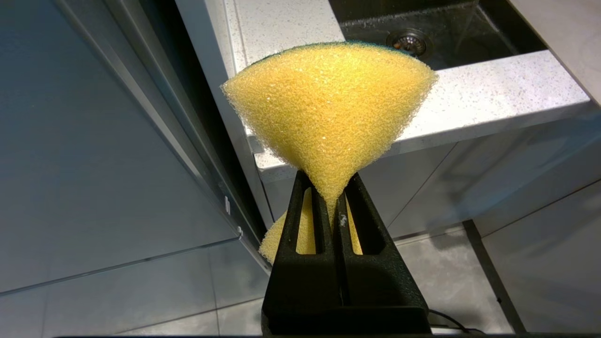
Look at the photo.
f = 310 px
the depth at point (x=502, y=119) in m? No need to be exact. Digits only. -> 0.41
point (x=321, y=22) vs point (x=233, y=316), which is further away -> point (x=233, y=316)
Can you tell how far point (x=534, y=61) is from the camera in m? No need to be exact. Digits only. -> 0.45
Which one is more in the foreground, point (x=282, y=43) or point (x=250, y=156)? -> point (x=250, y=156)
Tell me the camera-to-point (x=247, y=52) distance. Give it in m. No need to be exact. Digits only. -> 0.46
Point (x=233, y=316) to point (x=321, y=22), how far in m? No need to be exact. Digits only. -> 0.86
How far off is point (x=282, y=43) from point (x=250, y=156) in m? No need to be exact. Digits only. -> 0.21
